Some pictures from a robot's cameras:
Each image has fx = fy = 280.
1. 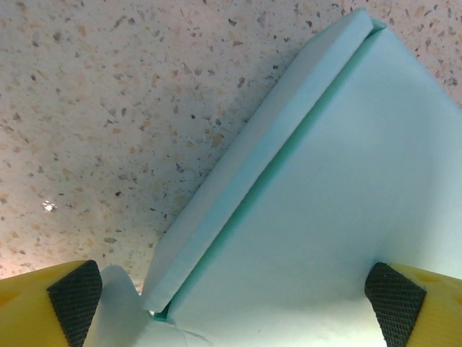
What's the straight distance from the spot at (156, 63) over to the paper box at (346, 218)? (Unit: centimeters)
8 cm

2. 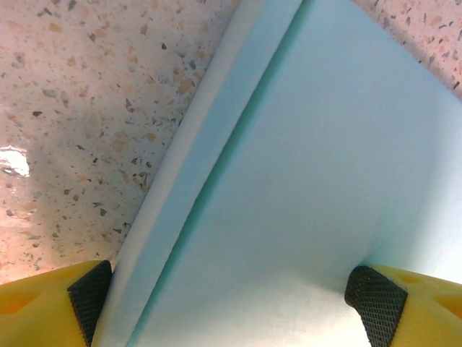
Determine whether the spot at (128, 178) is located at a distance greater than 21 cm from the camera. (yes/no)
no

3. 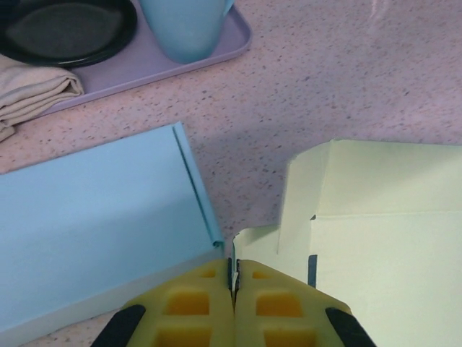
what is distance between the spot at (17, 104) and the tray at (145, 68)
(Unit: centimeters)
12 cm

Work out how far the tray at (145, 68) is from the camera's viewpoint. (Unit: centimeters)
29 cm

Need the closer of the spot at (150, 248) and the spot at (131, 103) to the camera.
the spot at (150, 248)

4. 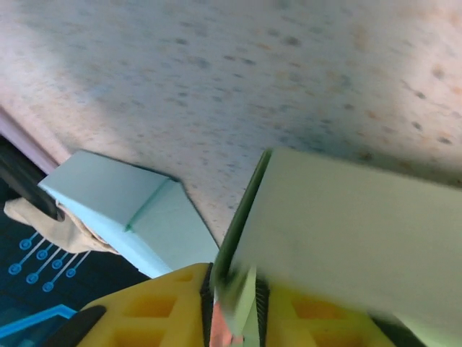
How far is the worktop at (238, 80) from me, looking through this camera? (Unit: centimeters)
10 cm

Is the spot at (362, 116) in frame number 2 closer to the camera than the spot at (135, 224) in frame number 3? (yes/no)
yes

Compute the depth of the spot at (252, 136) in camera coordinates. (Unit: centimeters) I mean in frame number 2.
8 cm

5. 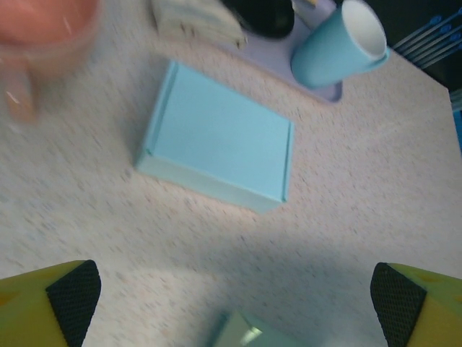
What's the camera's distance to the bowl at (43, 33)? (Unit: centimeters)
24 cm

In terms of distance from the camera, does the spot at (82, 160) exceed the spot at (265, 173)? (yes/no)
no

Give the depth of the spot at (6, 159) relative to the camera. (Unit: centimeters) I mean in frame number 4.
34 cm

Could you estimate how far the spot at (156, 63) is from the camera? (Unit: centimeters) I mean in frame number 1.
10 cm

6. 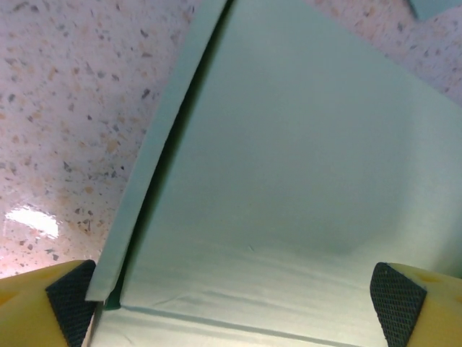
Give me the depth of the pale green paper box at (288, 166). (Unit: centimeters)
10 cm

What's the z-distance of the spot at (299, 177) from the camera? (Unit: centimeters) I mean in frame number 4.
8 cm

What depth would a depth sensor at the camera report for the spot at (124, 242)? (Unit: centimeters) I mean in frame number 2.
10 cm

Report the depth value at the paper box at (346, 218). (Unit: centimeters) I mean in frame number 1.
9 cm

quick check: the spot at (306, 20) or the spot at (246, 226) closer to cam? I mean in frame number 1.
the spot at (246, 226)

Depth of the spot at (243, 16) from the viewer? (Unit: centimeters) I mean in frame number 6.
10 cm

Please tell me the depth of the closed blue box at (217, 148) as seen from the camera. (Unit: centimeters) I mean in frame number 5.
27 cm

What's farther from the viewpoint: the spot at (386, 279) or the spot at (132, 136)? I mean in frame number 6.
the spot at (132, 136)

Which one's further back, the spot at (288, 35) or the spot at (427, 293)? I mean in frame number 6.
the spot at (288, 35)

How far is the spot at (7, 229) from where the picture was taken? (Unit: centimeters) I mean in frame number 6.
11 cm

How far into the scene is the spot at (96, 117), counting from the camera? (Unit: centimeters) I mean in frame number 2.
9 cm

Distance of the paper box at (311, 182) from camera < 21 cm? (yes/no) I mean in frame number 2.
yes

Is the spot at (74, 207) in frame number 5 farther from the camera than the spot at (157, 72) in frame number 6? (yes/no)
yes

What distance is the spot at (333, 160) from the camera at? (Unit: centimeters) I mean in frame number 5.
41 cm

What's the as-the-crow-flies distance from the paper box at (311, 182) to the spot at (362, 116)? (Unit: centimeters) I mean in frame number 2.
3 cm

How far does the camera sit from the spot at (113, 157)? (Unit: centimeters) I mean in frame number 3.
20 cm

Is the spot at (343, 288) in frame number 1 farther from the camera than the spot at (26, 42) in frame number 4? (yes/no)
no

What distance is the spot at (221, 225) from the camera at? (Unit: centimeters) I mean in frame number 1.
8 cm

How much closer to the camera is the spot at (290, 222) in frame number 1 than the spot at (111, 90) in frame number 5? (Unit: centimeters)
19 cm

